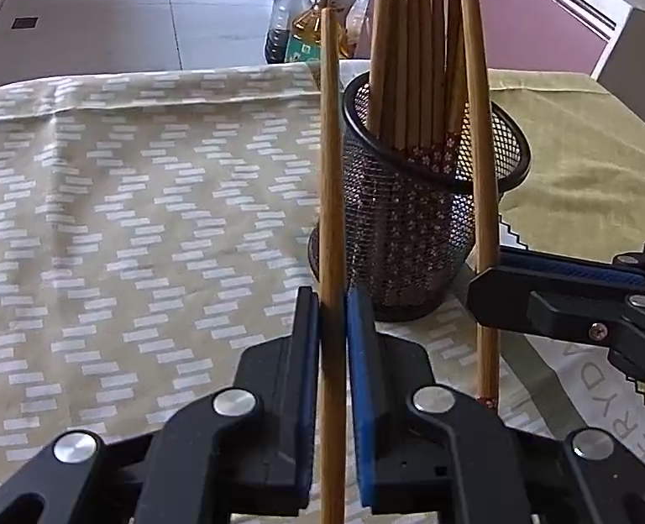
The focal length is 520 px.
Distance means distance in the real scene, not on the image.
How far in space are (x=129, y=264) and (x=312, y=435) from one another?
195mm

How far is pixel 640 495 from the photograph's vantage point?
59 millimetres

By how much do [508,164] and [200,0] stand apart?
88.12 inches

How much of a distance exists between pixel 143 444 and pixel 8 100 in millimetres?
298

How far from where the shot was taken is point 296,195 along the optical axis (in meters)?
0.312

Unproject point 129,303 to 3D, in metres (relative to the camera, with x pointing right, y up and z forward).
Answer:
(-0.092, -0.022, 0.237)

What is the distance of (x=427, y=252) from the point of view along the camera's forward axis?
0.755 feet

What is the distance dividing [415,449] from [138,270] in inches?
8.00

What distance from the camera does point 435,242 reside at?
8.83 inches

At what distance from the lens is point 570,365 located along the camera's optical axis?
26.4 cm

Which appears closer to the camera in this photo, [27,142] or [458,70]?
[458,70]

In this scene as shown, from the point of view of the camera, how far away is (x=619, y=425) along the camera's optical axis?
0.796 ft

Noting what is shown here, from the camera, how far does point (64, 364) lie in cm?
20.8

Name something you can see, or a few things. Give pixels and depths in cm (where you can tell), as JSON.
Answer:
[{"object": "cloth-covered tabletop", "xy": [124, 212], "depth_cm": 27.1}, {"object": "mesh holder", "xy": [414, 229]}]

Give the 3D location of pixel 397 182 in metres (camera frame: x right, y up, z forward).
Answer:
(0.030, 0.031, 0.204)

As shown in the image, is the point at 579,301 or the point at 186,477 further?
the point at 579,301

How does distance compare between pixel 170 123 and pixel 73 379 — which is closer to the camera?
pixel 73 379

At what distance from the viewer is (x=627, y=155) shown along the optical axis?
0.436 metres
